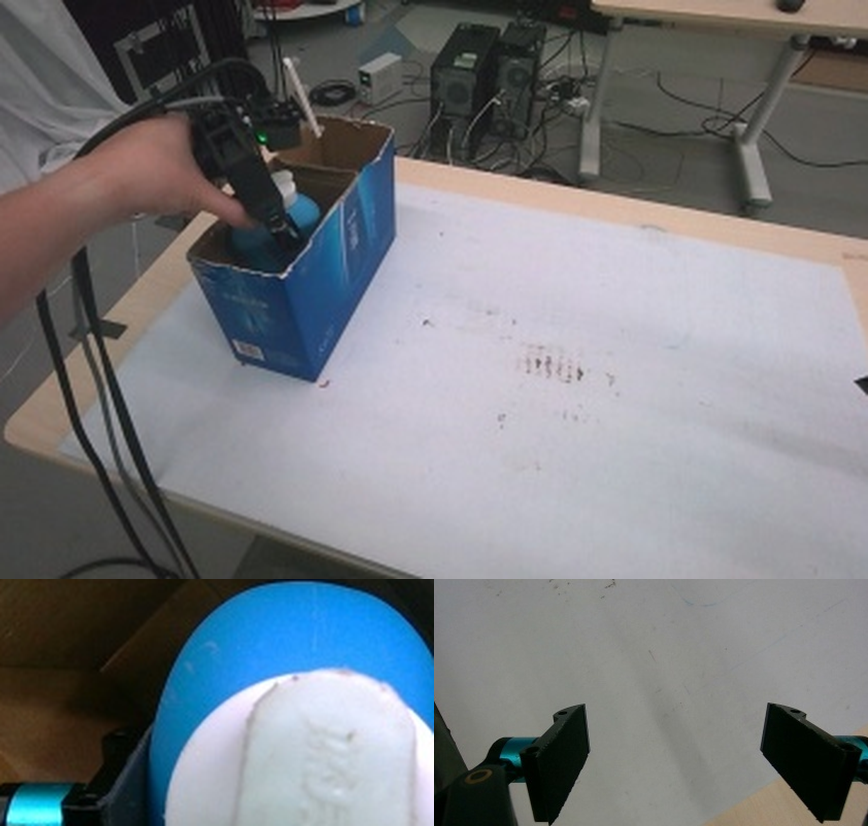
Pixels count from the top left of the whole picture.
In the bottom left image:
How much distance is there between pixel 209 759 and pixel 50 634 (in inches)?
4.44

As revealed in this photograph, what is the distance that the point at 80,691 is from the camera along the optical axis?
0.641 ft

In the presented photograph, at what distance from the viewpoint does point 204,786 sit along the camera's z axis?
2.48 inches

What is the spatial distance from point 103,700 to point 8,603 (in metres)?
0.09

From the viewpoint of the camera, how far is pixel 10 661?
0.493 ft

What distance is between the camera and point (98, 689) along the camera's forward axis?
21.6 centimetres

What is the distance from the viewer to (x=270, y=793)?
6.0 cm

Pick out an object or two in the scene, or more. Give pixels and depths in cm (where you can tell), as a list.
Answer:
- blue bottle (299, 645)
- white cap (312, 815): 5.9 cm

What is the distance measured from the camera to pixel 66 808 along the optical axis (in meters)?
0.07

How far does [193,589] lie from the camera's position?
9.48 inches

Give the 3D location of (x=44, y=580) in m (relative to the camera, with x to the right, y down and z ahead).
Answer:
(-0.043, -0.030, 0.128)

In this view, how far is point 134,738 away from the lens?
9.6cm

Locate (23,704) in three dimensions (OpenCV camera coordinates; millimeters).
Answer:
(-54, 1, 142)
